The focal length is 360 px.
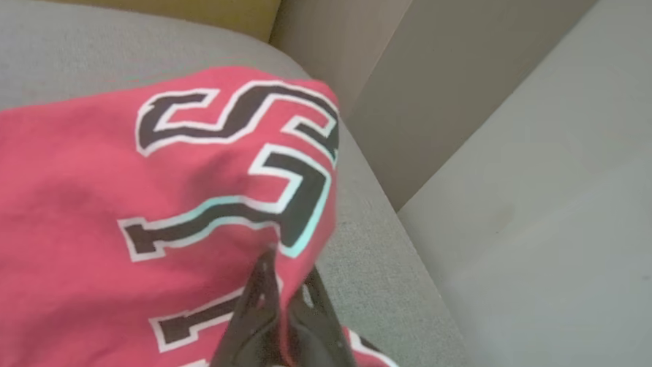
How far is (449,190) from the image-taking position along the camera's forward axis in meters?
0.60

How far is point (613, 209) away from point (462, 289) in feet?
0.76

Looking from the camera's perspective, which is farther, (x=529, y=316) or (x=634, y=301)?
(x=529, y=316)

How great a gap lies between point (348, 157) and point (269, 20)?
269mm

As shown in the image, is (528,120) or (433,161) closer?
(528,120)

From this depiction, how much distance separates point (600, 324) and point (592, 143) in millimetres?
207

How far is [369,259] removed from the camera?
0.767 feet

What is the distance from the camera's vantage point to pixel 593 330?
40.8 cm

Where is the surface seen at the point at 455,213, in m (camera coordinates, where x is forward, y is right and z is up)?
(0.594, 0.202, -0.050)

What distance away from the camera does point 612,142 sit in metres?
0.45

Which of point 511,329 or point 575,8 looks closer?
point 575,8

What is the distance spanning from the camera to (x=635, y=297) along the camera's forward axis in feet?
1.24

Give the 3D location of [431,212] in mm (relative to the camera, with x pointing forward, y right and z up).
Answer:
(626, 174, -50)

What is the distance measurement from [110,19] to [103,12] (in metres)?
0.01

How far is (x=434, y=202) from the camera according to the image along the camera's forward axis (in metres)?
0.62

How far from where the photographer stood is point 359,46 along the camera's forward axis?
39.9 cm

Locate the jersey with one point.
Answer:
[30,234]

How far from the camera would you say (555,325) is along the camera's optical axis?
445mm

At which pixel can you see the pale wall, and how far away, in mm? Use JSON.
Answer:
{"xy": [580, 198], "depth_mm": 451}
